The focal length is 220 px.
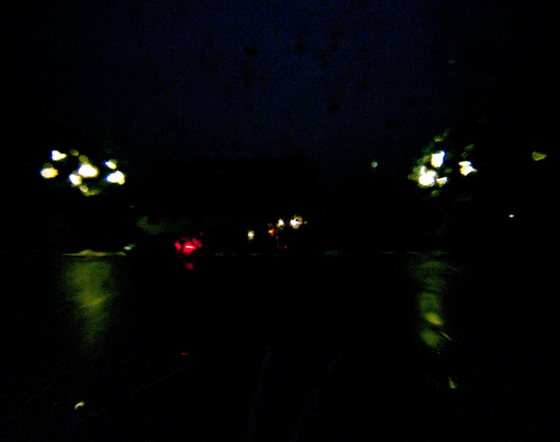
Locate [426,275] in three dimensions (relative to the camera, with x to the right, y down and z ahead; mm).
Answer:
(5748, 2174, 8925)

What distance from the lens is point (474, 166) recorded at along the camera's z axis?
19746 millimetres

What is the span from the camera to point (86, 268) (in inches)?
370

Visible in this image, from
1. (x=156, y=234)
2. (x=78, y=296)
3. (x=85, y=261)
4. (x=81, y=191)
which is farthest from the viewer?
(x=81, y=191)

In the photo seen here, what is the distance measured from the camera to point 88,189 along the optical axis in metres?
22.6

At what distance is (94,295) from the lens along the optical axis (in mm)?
5596

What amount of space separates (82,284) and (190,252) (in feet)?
19.9

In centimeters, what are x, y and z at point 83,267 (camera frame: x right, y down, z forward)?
(-923, 217, 988)

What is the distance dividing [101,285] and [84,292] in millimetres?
721

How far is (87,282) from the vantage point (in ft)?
22.6

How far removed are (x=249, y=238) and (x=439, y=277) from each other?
14.1 metres

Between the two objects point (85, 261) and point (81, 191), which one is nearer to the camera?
point (85, 261)

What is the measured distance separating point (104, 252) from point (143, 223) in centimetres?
382

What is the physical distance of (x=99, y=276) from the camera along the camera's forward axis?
781 centimetres

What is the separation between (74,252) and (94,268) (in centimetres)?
1232

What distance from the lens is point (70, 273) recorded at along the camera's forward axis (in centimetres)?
833

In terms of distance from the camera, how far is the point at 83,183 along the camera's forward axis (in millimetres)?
20795

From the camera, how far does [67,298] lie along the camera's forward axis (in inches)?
207

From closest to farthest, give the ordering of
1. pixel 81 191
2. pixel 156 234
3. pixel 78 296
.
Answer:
pixel 78 296 < pixel 156 234 < pixel 81 191

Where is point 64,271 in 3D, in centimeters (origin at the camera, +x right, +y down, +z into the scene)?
(-893, 211, 867)

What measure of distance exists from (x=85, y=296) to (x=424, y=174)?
110 ft
